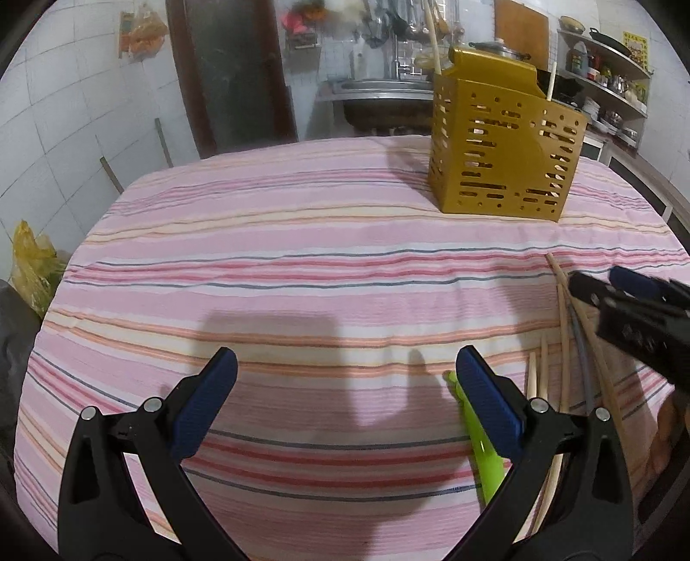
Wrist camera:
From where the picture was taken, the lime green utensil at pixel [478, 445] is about 4.0 inches away.
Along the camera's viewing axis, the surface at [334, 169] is 12.0 inches out.
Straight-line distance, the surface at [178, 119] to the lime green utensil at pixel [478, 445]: 74.4 inches.
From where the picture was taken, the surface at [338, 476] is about 4.0 inches away.
